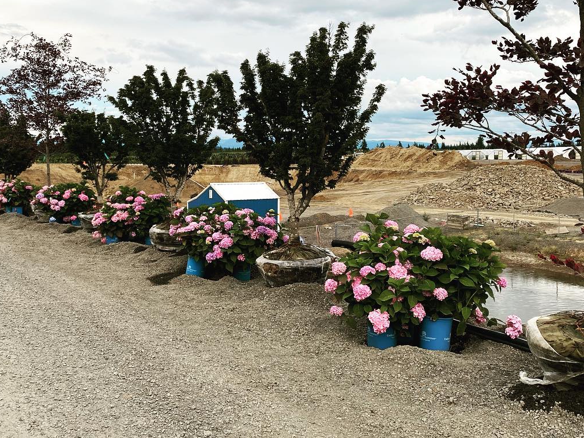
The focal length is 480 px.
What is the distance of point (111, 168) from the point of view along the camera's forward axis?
16513 millimetres

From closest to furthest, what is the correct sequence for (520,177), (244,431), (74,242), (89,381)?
1. (244,431)
2. (89,381)
3. (74,242)
4. (520,177)

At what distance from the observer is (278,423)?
13.1 ft

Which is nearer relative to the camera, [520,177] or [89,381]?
[89,381]

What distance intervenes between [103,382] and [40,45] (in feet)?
55.7

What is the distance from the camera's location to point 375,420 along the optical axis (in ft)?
13.3

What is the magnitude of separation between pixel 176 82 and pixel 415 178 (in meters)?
34.0

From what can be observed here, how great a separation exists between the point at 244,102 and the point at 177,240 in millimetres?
3206

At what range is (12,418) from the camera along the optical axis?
3.99 m

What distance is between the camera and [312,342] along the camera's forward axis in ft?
18.6

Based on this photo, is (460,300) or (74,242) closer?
(460,300)

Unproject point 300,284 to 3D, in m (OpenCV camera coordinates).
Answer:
(0.12, 1.00, 7.38)

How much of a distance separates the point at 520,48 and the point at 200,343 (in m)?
4.61

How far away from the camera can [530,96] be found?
14.1ft

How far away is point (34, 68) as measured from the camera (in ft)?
57.2

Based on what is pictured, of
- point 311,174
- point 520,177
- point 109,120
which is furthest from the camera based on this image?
point 520,177

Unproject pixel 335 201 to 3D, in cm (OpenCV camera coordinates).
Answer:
(295, -122, 3283)

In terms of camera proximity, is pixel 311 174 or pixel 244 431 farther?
pixel 311 174

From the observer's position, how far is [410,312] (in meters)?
5.14

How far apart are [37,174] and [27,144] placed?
20.6 metres

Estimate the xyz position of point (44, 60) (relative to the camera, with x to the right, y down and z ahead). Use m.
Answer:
(-9.29, -5.95, 17.45)

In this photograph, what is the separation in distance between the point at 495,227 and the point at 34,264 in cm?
1764

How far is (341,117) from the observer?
8.17 metres
